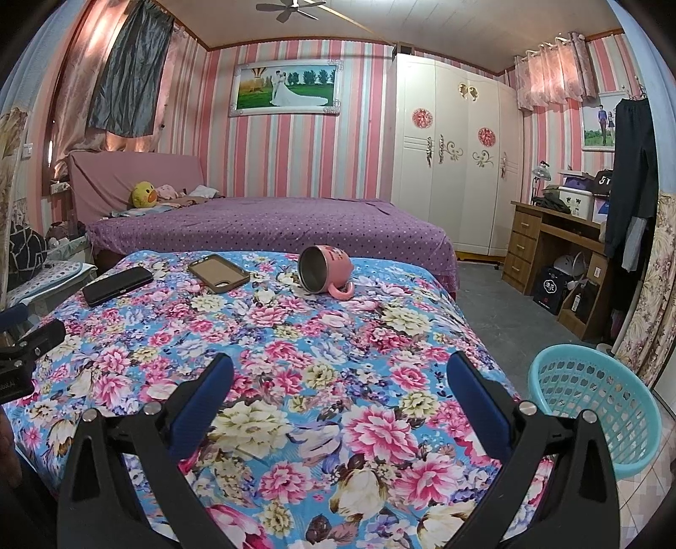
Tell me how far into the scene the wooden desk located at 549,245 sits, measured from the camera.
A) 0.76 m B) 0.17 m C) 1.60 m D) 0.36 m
C
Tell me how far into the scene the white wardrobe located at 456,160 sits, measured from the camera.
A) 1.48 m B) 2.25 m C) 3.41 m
B
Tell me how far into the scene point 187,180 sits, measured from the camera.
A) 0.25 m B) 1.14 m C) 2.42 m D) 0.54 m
C
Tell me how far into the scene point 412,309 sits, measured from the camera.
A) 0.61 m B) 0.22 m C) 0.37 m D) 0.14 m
C
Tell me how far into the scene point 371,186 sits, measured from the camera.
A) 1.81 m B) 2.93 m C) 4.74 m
B
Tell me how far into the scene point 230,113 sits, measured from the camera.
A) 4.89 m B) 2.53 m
B
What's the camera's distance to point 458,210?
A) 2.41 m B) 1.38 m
A
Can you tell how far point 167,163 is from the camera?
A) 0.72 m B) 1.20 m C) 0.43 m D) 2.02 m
D
